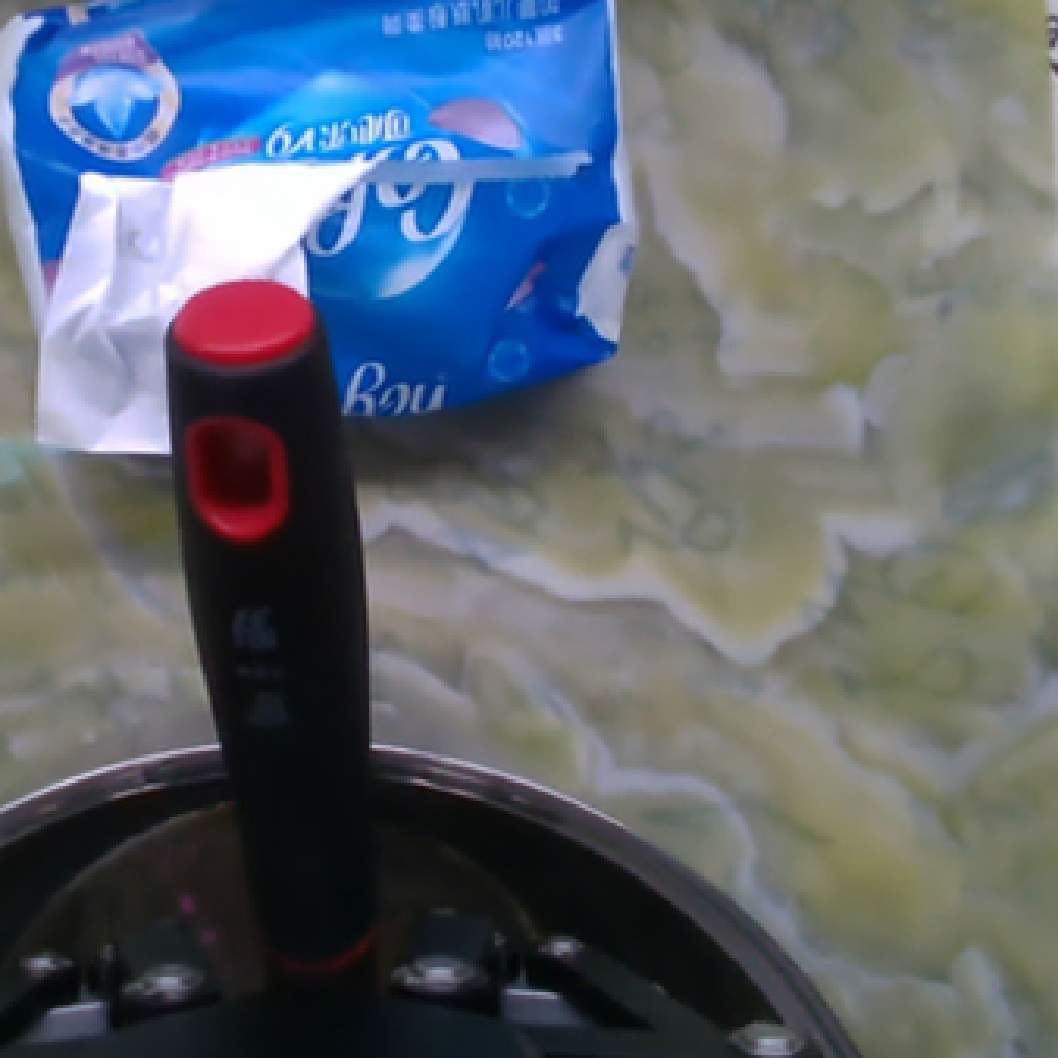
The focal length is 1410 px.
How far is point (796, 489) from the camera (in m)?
0.381
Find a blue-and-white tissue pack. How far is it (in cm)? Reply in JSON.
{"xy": [358, 151], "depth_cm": 32.3}
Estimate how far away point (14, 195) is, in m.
0.325
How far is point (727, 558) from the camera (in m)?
0.381
